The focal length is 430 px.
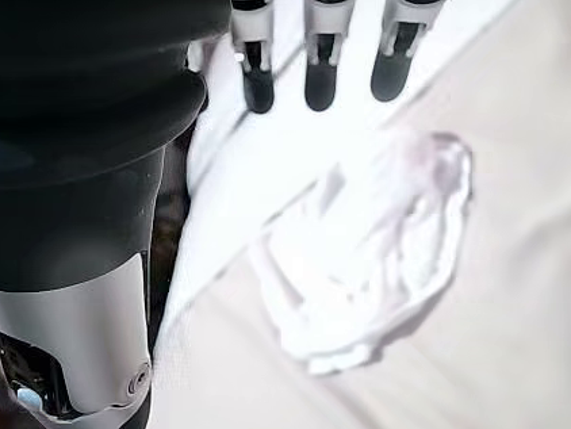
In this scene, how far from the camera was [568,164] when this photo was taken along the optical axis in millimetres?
356

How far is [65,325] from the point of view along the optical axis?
0.07 meters

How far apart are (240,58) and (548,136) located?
328 millimetres

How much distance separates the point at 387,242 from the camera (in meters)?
0.41

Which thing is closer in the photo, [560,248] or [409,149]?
[560,248]

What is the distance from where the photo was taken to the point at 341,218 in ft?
1.46

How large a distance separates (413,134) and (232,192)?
0.46 meters

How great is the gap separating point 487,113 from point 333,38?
1.137ft

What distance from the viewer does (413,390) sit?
0.37 metres

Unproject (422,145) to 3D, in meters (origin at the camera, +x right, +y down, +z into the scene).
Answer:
(0.154, -0.078, 0.493)

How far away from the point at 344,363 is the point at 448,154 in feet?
0.78

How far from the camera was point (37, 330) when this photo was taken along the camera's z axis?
0.07 meters

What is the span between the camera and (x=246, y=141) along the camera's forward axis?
3.083 feet

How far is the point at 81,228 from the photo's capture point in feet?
0.20

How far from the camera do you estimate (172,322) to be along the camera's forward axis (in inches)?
34.19

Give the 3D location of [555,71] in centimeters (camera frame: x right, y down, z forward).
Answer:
(24.4, -13.0, 40.7)

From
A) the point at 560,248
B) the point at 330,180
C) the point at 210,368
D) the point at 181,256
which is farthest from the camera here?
the point at 181,256

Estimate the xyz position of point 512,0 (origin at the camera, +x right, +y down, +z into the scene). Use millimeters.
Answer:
(246, -233, 487)

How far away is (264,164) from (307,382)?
0.45 m

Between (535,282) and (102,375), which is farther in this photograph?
(535,282)

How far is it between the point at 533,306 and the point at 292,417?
0.27m

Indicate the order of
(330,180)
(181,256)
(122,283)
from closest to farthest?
(122,283) < (330,180) < (181,256)
